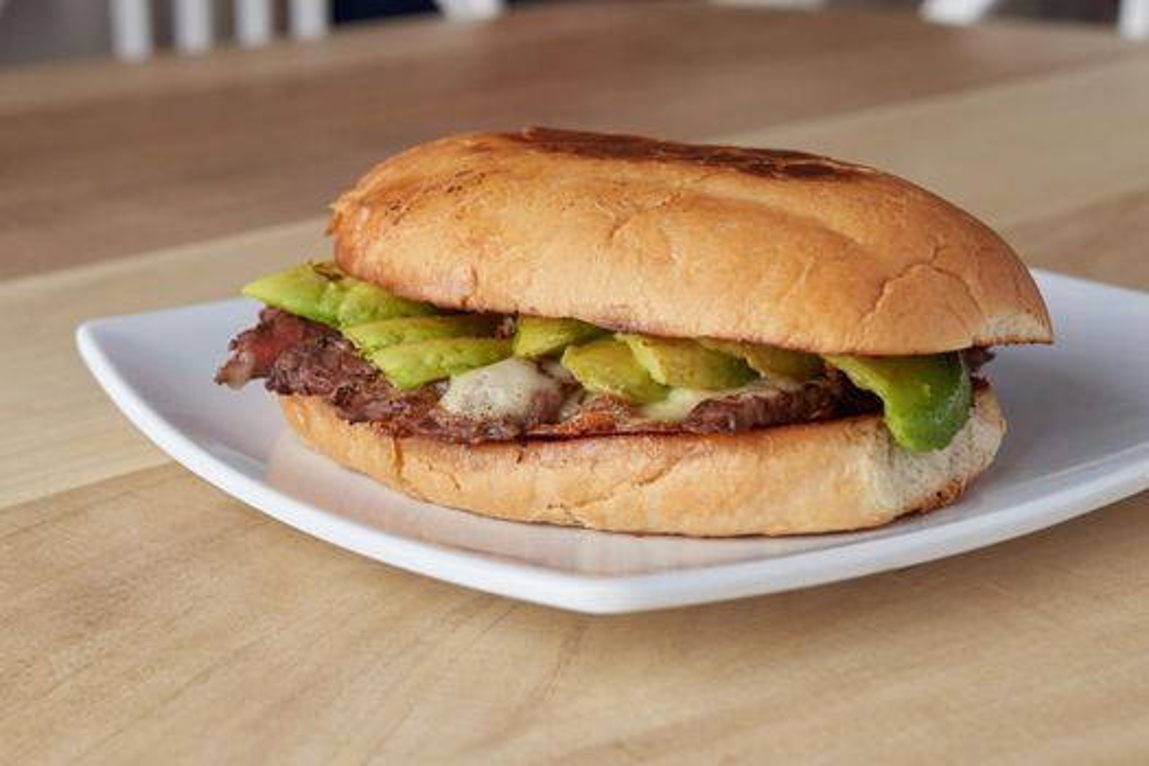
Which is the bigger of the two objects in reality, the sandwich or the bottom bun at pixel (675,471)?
the sandwich

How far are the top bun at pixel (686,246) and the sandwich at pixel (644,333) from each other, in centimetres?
approx. 2 cm

